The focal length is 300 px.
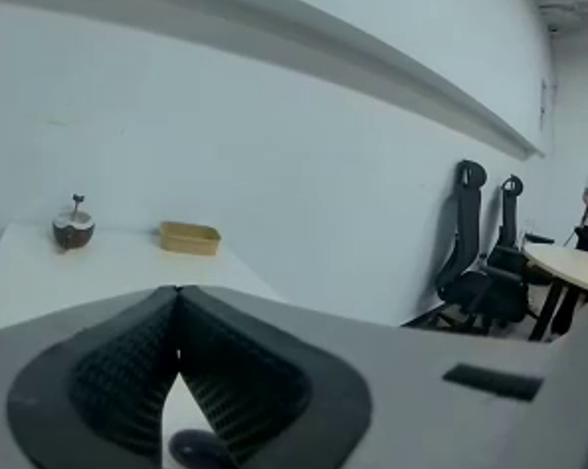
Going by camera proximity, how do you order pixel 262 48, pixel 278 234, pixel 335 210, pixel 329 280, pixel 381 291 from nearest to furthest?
pixel 262 48, pixel 278 234, pixel 335 210, pixel 329 280, pixel 381 291

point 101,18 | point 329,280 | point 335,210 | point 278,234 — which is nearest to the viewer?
point 101,18

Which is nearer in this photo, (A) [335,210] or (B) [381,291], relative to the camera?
(A) [335,210]

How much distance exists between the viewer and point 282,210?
1.128 m

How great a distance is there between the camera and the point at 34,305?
0.392 metres

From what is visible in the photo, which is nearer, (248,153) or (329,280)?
(248,153)

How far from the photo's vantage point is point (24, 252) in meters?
0.493

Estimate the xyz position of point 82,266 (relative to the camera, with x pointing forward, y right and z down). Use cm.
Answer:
(55.5, -44.1, 9.7)

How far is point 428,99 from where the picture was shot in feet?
5.153

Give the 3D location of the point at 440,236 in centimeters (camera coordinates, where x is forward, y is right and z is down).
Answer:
(213.6, 98.1, 4.7)

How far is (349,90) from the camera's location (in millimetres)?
1155

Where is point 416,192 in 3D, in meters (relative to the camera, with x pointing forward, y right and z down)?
(1.728, 0.678, -0.200)

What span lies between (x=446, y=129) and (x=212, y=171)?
5.025 feet

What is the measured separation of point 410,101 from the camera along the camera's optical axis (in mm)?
1460

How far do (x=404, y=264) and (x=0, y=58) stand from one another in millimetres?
2108

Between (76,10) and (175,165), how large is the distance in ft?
1.709

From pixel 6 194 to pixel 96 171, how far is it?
25.6 centimetres

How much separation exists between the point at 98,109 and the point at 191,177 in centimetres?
34.2

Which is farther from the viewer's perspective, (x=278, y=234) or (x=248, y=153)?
(x=278, y=234)

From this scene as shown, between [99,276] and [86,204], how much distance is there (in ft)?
0.846

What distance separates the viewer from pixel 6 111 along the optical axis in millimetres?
453

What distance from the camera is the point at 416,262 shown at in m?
2.017

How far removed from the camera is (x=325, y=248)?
4.510ft
